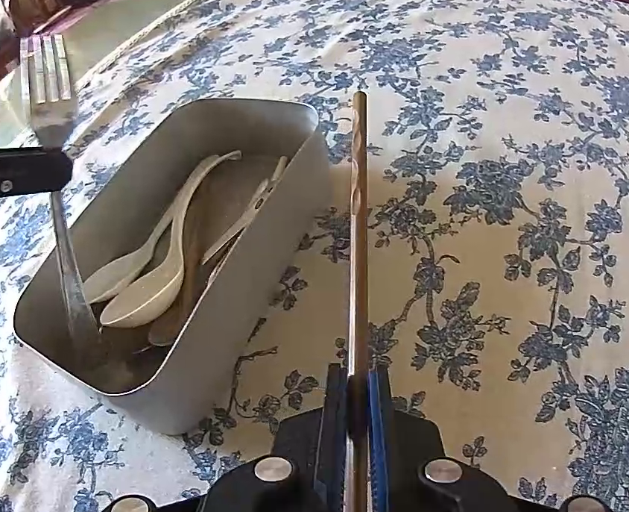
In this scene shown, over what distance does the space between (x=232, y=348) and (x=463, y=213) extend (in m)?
0.159

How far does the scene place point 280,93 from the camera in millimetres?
404

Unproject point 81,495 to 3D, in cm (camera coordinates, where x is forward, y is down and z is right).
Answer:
(20.2, 12.8, -13.0)

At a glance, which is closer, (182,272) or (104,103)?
(182,272)

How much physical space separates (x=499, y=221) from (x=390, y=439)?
21.0cm

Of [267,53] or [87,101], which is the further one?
[87,101]

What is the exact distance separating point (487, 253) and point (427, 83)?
0.190m

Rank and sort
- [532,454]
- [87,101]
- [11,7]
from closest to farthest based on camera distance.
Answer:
[532,454], [87,101], [11,7]

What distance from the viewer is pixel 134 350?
0.252 meters

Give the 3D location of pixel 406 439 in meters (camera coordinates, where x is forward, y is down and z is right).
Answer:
(0.088, 0.038, 0.018)

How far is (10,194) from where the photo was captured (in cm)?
16.6

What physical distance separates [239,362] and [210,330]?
0.038m

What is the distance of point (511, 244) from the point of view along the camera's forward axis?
9.89 inches

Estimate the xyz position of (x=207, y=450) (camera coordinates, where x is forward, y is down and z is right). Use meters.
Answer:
(0.210, 0.096, -0.055)

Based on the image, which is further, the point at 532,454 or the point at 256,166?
the point at 256,166

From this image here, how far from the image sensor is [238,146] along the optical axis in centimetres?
34.1

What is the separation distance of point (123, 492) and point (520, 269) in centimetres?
24.7

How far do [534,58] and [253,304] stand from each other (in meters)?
0.356

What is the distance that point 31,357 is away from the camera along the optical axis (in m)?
0.267

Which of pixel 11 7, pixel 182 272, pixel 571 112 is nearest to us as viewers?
pixel 182 272

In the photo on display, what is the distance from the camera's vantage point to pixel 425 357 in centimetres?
21.9

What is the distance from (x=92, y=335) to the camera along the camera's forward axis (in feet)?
0.808

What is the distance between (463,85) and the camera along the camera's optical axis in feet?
1.191
